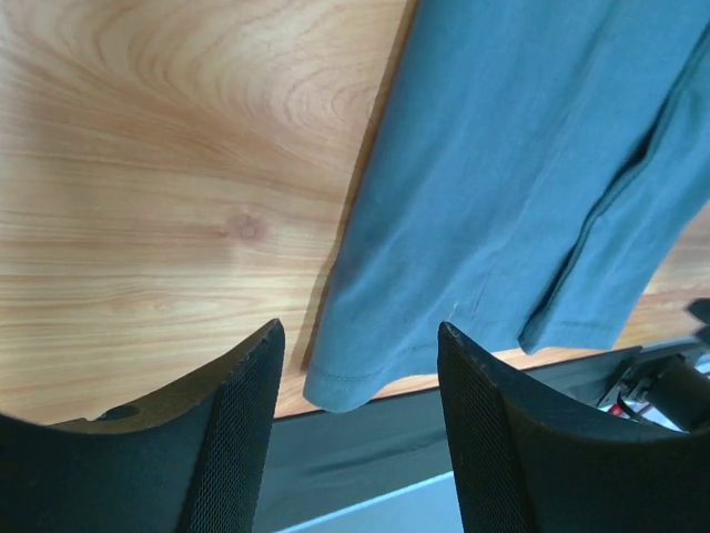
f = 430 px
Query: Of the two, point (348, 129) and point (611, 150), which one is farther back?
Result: Point (611, 150)
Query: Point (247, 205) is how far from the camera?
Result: Approximately 15.1 cm
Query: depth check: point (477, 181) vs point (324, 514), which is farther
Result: Point (324, 514)
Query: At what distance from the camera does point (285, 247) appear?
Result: Approximately 16.9 cm
